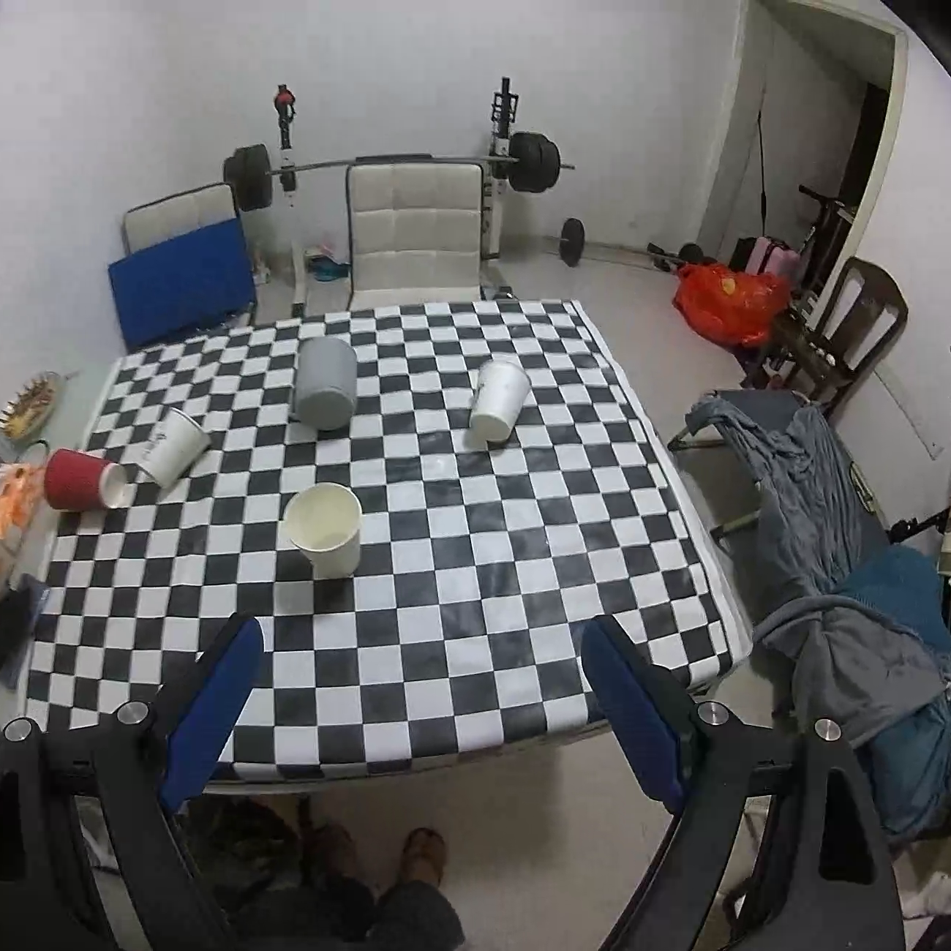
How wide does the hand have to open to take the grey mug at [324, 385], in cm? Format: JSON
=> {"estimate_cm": 8.2}
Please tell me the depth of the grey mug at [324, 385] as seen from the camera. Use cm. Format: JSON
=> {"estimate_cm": 53.6}
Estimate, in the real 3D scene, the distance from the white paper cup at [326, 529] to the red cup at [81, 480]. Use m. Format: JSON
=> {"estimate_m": 0.362}
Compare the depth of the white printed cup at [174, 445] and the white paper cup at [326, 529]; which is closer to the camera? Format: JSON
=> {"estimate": "white paper cup"}
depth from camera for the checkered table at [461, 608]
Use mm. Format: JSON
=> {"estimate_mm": 462}
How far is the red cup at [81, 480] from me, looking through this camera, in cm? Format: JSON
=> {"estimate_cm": 46.8}
